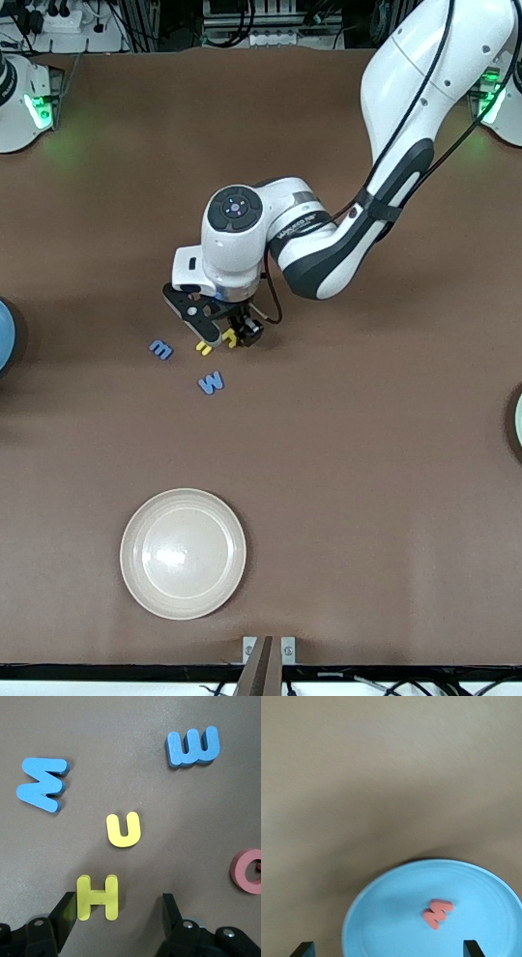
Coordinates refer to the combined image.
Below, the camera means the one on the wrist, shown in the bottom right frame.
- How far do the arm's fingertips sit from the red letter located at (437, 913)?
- 11.5 cm
